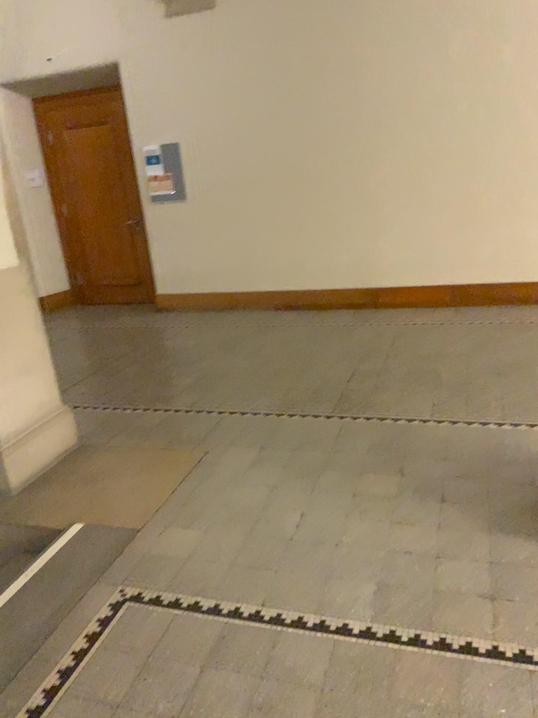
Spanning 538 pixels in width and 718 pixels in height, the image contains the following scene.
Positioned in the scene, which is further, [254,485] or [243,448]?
[243,448]

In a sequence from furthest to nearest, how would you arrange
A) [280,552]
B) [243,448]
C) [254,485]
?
[243,448]
[254,485]
[280,552]

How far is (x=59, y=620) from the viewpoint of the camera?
87.2 inches

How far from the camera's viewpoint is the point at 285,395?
4109 millimetres

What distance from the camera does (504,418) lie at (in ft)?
11.3

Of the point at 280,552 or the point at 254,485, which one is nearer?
the point at 280,552

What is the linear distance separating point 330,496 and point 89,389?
245 centimetres

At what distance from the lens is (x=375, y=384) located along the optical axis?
4.13m

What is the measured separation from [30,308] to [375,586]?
7.64 ft

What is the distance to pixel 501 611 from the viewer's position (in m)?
2.04

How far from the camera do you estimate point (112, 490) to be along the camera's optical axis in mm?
3100

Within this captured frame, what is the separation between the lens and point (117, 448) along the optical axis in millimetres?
3604

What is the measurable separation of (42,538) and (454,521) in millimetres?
1883

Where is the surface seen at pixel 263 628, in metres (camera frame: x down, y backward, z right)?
(0.97, -2.07, -0.02)

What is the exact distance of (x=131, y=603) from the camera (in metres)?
2.26

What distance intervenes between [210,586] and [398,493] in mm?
1007

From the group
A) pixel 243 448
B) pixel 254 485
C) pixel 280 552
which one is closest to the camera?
pixel 280 552

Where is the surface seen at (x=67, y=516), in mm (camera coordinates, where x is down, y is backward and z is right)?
(806, -2906, -980)

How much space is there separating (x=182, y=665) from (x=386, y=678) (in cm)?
66

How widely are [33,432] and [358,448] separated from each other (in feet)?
5.97

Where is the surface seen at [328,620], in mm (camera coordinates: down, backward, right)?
(939, -2080, 210)

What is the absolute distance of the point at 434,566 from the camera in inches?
90.4
